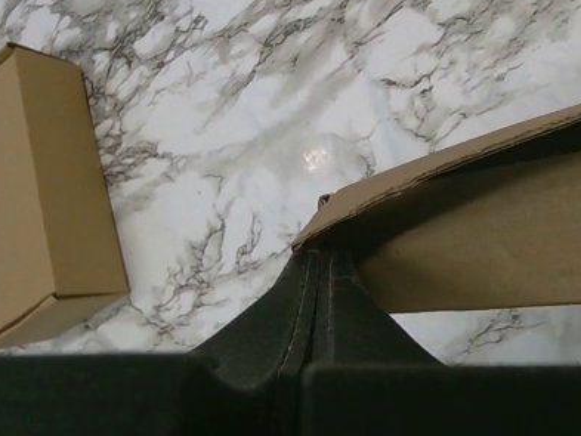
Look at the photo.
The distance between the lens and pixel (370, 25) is 30 centimeters.
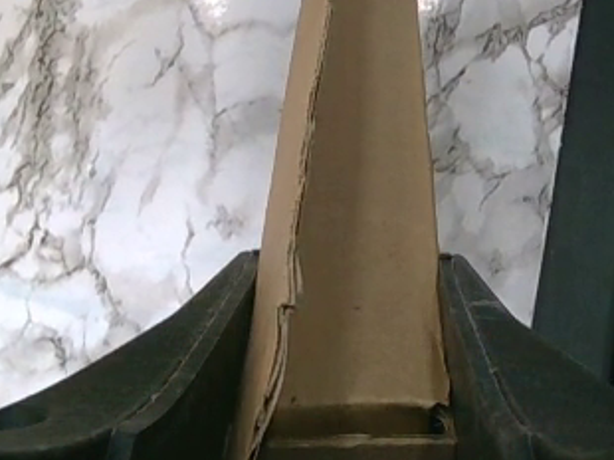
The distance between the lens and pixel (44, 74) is 40 centimeters.
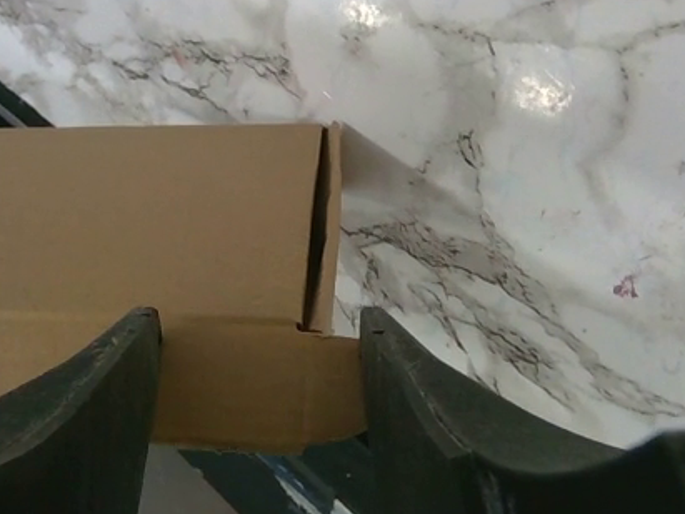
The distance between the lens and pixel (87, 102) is 37 centimeters.
